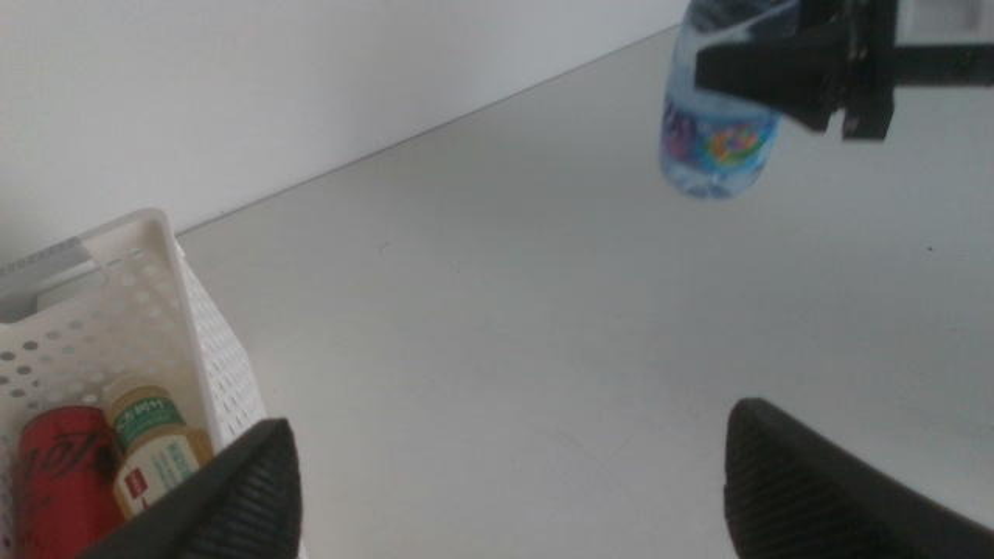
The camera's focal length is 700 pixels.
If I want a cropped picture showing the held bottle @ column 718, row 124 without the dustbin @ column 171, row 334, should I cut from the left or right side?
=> left
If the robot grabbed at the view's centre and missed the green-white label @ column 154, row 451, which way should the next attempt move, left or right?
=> left
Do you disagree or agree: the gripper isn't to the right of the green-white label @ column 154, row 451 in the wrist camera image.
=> disagree
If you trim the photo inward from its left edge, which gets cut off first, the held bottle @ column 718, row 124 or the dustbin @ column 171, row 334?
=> the dustbin
